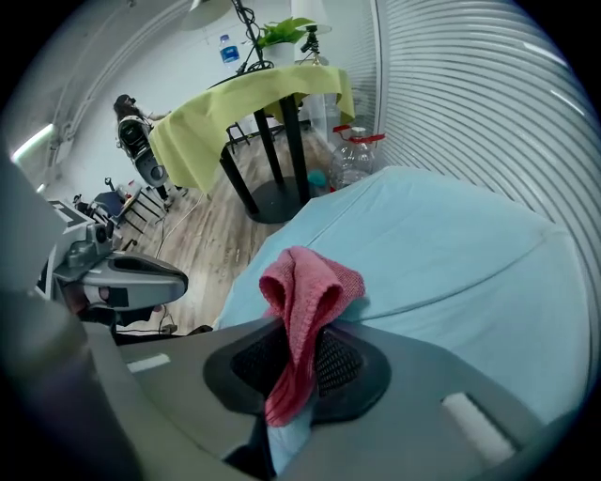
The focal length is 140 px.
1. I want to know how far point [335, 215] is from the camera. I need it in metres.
0.207
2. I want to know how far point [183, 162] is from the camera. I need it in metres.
0.363
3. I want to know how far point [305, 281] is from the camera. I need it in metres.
0.080
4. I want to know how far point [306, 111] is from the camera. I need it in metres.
2.179
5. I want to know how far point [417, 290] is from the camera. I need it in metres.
0.079
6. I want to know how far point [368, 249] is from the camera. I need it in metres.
0.129
